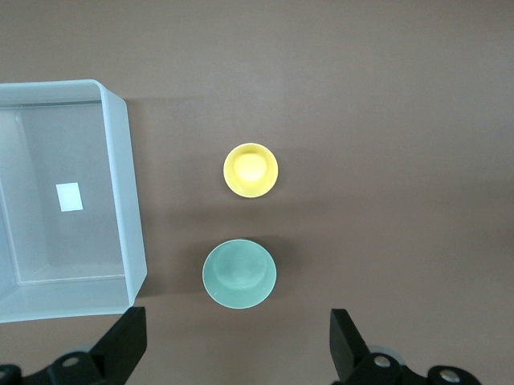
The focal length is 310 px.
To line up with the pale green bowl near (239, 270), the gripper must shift left.
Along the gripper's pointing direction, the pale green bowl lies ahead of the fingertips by 38.0 cm.
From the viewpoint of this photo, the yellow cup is 50.6 cm away.
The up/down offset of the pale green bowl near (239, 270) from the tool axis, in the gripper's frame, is 10.4 cm down.
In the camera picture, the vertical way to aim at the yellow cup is up.
